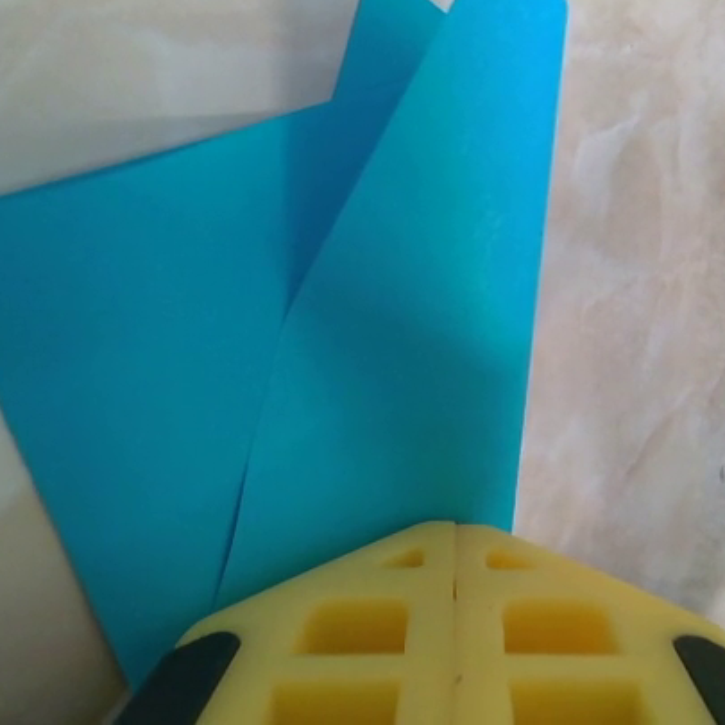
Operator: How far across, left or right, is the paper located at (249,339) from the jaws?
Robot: Left: 21 mm.
